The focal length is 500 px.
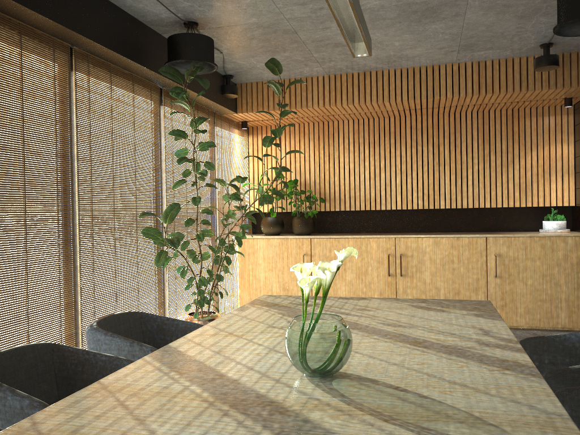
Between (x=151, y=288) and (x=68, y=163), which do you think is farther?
(x=151, y=288)

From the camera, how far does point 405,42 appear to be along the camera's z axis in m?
5.58

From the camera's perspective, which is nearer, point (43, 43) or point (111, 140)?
point (43, 43)

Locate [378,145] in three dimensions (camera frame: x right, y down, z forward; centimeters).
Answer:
(137, -111, 781)

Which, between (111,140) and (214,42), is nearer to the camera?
(111,140)

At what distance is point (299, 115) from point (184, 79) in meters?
2.20

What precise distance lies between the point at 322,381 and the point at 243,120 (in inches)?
241

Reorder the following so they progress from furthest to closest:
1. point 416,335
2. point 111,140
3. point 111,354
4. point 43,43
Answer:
point 111,140 → point 43,43 → point 111,354 → point 416,335

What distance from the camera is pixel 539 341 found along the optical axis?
3030 millimetres

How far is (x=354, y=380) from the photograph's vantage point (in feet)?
6.80

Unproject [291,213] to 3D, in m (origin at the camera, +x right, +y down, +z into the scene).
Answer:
(0.02, -0.07, 8.41)

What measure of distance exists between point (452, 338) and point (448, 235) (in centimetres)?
448

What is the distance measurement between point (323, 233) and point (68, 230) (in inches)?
187

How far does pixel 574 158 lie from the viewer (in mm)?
7097

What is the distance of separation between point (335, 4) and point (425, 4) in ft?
6.21

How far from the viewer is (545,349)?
3.01 meters

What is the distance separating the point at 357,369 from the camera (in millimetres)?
2228

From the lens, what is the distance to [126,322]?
359 cm

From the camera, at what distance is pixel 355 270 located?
24.0ft

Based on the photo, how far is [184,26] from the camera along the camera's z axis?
16.1ft

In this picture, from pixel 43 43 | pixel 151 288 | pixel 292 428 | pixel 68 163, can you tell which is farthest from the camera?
pixel 151 288

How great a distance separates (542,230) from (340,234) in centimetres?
288

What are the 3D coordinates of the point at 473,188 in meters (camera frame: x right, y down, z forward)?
(2.79, -0.44, 7.64)
